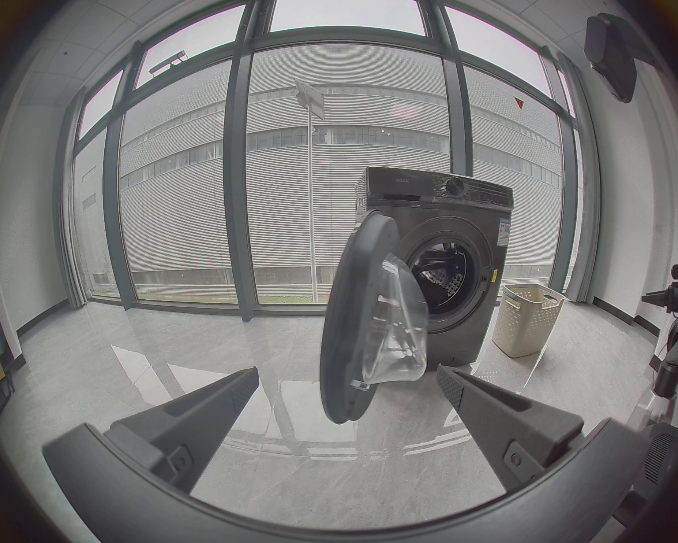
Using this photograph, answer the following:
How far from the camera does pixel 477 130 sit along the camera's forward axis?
3.060ft

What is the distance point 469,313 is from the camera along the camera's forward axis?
68.5 centimetres

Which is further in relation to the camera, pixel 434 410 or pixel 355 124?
pixel 355 124

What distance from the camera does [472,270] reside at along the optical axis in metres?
0.641

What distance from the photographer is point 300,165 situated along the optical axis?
1120 millimetres

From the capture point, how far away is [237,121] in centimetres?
92.0

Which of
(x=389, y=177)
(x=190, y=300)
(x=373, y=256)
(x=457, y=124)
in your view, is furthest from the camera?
(x=190, y=300)

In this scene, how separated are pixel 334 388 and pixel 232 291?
55.99 inches

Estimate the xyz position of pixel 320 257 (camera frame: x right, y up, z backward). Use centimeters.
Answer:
(-12.7, 9.5, -130.9)

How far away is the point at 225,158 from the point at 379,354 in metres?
1.296

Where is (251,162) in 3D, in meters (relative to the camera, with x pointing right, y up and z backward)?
(-0.586, 0.729, -1.102)

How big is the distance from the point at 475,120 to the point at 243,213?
172.2 cm

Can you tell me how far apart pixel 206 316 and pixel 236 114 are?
57.28 inches

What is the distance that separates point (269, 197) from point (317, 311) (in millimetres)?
852

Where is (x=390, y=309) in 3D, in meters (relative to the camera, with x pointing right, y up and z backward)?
(0.082, -0.061, -0.295)

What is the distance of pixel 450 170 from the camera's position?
1.126m

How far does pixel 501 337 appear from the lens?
2.745 ft

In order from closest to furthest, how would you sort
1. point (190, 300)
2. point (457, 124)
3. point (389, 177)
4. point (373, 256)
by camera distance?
1. point (373, 256)
2. point (389, 177)
3. point (457, 124)
4. point (190, 300)

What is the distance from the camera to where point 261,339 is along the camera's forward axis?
1.058 meters

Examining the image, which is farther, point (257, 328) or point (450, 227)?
point (257, 328)

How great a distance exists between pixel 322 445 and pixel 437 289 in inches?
28.51

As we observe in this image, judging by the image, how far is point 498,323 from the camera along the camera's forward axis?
87.3cm
